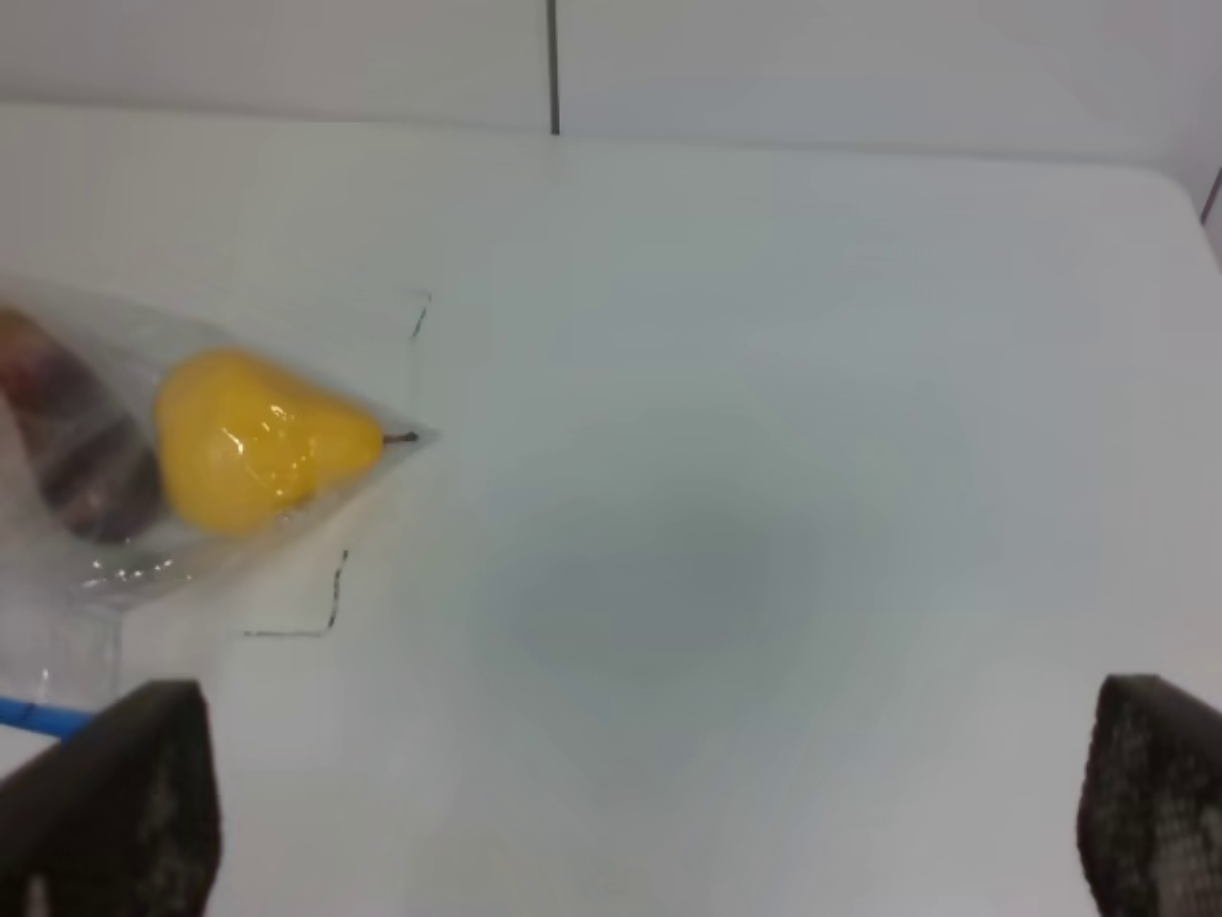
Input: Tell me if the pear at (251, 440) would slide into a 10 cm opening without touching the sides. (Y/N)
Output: Y
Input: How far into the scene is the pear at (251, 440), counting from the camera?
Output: 473 mm
